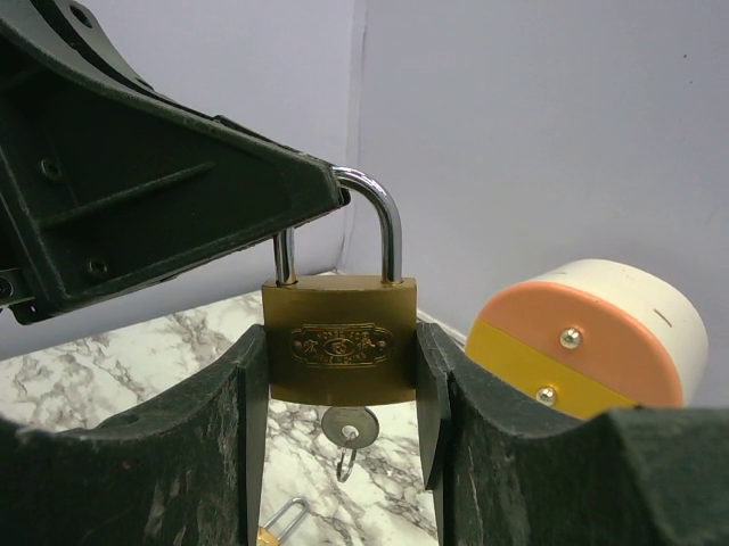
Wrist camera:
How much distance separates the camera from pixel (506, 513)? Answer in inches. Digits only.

2.4

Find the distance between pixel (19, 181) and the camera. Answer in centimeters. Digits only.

11.6

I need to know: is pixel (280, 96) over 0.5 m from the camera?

yep

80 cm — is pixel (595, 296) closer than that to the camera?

yep

